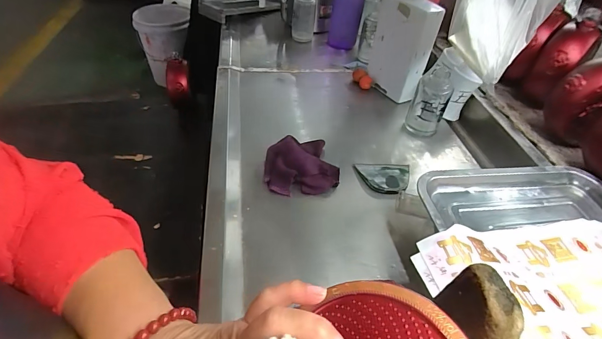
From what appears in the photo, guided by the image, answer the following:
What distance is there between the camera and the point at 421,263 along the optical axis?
324 mm

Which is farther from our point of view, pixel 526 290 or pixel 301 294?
pixel 526 290

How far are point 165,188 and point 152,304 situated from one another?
1.812 ft

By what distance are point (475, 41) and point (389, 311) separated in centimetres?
33.6

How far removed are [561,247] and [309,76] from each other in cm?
50.8

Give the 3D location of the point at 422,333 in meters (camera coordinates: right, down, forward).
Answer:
(0.073, 0.099, 0.199)

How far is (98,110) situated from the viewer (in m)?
0.957

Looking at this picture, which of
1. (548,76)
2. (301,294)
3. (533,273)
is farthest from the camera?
(548,76)

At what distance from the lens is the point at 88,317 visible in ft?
0.738

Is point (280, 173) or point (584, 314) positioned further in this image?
point (280, 173)

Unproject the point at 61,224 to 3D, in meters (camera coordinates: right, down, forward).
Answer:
(-0.196, 0.045, 0.271)

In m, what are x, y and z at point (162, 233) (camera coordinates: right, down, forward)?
(-0.286, 0.131, 0.680)

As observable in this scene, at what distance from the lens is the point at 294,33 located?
815 mm

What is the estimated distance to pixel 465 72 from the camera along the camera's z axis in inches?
22.65

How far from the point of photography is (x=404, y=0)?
569 millimetres

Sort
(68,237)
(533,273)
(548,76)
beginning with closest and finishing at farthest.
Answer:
1. (68,237)
2. (533,273)
3. (548,76)

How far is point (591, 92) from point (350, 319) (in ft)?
1.642

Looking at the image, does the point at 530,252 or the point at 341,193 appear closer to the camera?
the point at 530,252

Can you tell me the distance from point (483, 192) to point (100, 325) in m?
0.408

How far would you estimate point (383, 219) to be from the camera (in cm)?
43.4

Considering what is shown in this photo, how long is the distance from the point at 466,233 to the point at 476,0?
265mm

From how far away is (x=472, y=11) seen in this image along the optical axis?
0.388 meters

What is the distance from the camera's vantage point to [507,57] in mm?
380
